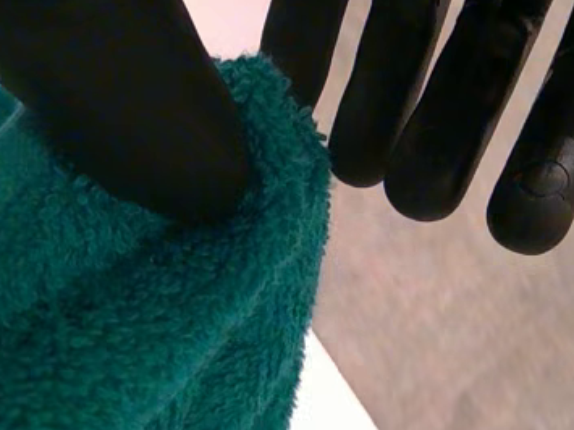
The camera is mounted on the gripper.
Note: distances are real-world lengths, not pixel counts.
Between the point at (498, 151) and the point at (566, 244), the distance is 14.9 cm.
Behind the point at (309, 427), at a greater camera distance, sits the point at (411, 307), by 11.5 cm.
The distance between the lens and the point at (566, 244) is 71.3 cm.
The vector from the point at (411, 307) to the point at (411, 346) has a length of 5.0 cm.
The point at (498, 151) appears at a camera distance of 78.9 cm.
Relative to the camera, the point at (489, 403) sits at a depth of 72.7 cm.
In camera coordinates, the point at (411, 346) has a depth of 80.4 cm.
The z-distance from the camera to the point at (529, 383) is 70.5 cm.
